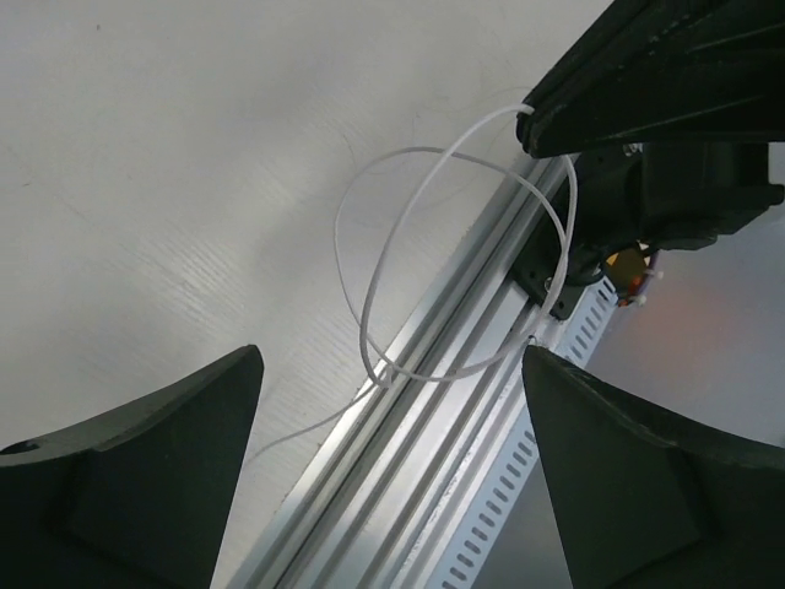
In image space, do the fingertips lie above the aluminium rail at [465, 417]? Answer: Yes.
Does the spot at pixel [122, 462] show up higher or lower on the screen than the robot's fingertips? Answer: Lower.
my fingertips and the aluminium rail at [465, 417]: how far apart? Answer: 241 millimeters.
